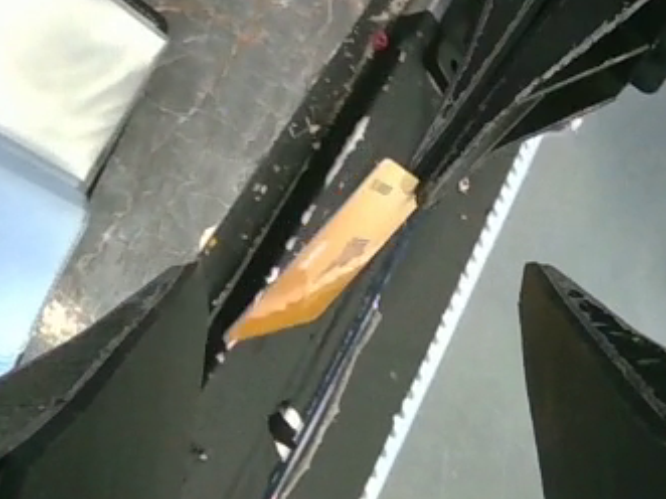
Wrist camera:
(1) Which is the more faraway one, the spot at pixel [516, 308] or the spot at pixel [391, 318]?
Solution: The spot at pixel [516, 308]
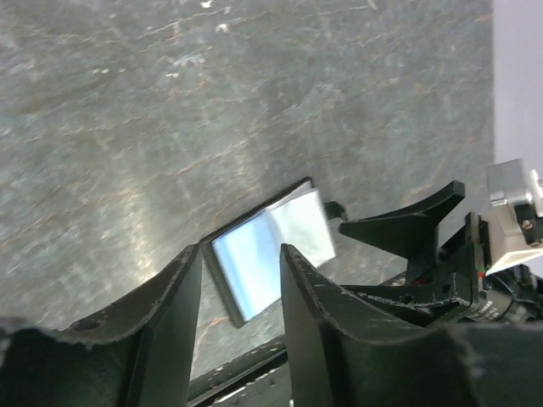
(2) Which is the more faraway one, the spot at pixel [328, 116] or the spot at pixel [150, 86]?
Solution: The spot at pixel [328, 116]
